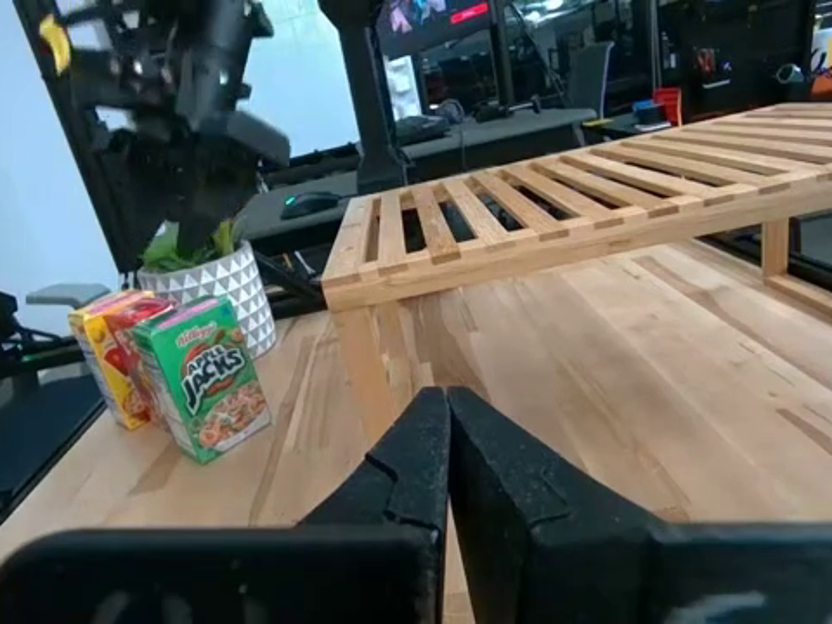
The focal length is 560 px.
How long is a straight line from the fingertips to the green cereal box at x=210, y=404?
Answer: The fingertips are 396 mm from the green cereal box at x=210, y=404.
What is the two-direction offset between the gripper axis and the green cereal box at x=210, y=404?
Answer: The in-plane displacement from the gripper axis to the green cereal box at x=210, y=404 amounts to 167 mm to the left and 178 mm down.
